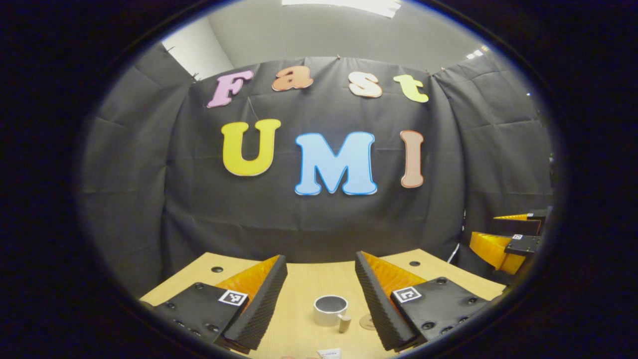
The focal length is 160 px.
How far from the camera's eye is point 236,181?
59.0cm

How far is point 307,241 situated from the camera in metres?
0.625

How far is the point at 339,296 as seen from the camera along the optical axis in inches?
14.62

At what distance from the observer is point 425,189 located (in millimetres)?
636

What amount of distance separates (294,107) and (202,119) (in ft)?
1.527

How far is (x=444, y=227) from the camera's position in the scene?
59.0 centimetres

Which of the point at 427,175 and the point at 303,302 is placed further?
the point at 427,175

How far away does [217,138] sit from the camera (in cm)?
57.2

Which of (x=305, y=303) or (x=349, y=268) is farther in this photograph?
(x=349, y=268)

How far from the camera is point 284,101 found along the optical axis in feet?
1.888

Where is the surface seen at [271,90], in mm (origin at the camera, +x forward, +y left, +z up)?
(570, 208, 465)

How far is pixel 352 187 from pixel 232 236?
1.891 ft

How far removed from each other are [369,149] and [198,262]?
3.045ft

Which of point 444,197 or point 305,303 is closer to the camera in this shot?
point 305,303

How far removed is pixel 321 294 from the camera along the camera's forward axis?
39.2cm

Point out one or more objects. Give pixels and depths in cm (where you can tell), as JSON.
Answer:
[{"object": "coaster", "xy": [368, 322]}, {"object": "cup", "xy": [330, 310]}, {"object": "tabletop", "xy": [304, 289], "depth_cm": 42.0}]

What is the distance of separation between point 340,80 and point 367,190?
0.569 metres

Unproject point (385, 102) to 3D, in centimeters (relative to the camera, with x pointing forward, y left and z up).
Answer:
(58.9, -29.7, 41.7)
